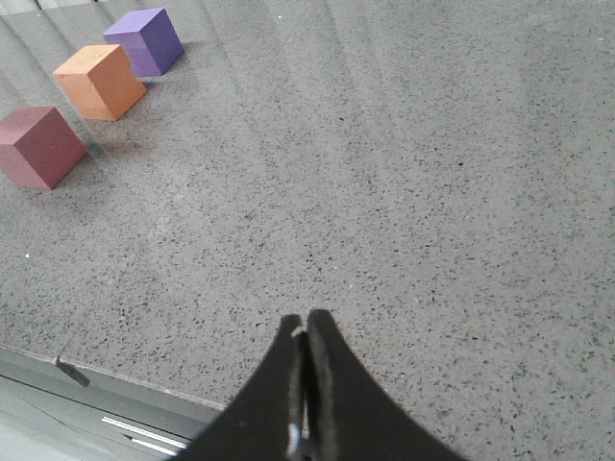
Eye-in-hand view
Q1. What distance is the pink cube near (41, 149) from the camera at, in millimeters? Use a full sentence.
A1. The camera is separated from the pink cube near (41, 149) by 466 mm.

Q2. What distance is the orange cube near (97, 79) from the camera at, in millimeters? Use a full sentence.
A2. The camera is separated from the orange cube near (97, 79) by 519 mm.

Q3. What distance is the purple cube near (144, 33) from the camera at, in millimeters? Use a full sentence.
A3. The camera is separated from the purple cube near (144, 33) by 568 mm.

Q4. Can the hand, opened 200 mm, get around the orange cube near (97, 79)?
A4. Yes

Q5. The pink cube near (41, 149) is how far from the purple cube near (144, 33), in millimeters? Use a full sentence.
A5. A string stretched from the purple cube near (144, 33) to the pink cube near (41, 149) would measure 196 mm.

